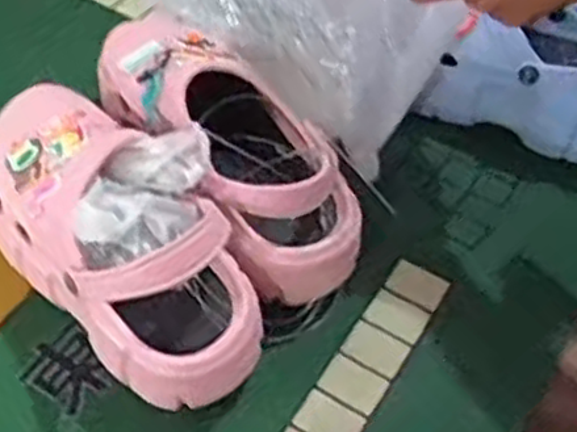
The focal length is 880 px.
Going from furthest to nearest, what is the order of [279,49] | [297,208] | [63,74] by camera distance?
1. [63,74]
2. [279,49]
3. [297,208]

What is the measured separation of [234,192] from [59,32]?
34.0cm

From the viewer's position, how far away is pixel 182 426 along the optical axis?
21.51 inches

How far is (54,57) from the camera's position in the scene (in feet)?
2.527

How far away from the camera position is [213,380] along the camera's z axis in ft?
1.720

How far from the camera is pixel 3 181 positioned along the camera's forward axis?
57.9 centimetres

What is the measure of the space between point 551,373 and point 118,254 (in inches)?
11.71

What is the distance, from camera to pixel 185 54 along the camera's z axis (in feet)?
2.049

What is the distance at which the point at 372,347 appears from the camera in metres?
0.597

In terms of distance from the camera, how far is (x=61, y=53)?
0.772 metres

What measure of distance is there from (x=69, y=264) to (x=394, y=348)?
0.733ft

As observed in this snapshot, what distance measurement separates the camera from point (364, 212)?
1.988 ft

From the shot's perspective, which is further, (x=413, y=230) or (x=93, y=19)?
(x=93, y=19)

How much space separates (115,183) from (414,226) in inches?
8.91

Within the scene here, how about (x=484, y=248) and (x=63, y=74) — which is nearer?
(x=484, y=248)

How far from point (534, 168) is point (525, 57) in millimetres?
95

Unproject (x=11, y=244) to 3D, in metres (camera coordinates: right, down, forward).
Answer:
(-0.187, 0.020, 0.581)

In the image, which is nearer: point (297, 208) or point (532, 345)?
point (297, 208)

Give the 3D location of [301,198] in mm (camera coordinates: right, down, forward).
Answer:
(8, -11, 545)

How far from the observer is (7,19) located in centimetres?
80.9

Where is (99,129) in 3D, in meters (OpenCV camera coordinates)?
(-0.127, -0.058, 0.579)

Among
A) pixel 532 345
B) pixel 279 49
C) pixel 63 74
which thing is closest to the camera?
pixel 532 345

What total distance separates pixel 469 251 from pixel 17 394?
331 mm
